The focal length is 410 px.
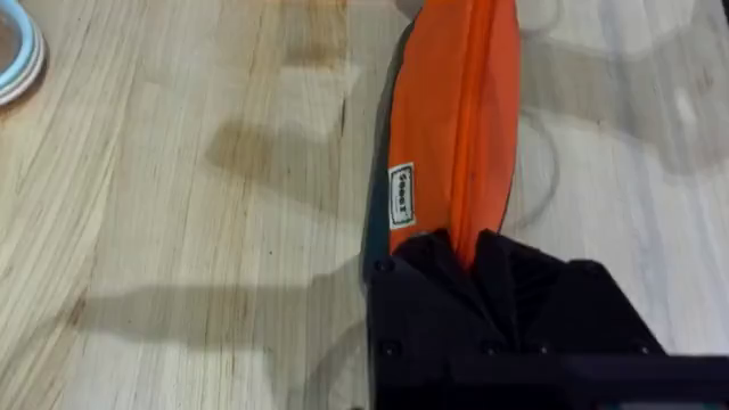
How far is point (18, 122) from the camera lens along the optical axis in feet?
0.803

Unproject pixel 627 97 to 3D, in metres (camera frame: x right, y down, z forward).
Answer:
(0.227, -0.096, 0.354)

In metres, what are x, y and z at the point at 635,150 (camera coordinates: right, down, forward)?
(0.224, -0.048, 0.339)

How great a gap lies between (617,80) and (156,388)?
1.356 feet

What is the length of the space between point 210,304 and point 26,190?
0.401 feet

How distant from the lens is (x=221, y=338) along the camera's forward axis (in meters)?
0.235

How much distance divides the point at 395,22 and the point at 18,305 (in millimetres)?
305

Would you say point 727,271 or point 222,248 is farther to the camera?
point 727,271

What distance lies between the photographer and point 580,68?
1.154ft

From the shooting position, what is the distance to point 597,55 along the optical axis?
1.184ft

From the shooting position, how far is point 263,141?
27.4 centimetres

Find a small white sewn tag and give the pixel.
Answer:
(401,196)

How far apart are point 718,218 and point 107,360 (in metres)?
0.447

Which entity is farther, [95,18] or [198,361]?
[95,18]

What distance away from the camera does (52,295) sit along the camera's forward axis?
224mm

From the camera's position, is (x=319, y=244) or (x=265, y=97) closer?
(x=319, y=244)

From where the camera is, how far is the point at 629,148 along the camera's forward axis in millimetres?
339

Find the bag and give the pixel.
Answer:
[457,103]

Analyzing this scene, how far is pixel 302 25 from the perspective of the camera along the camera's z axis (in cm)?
30.5
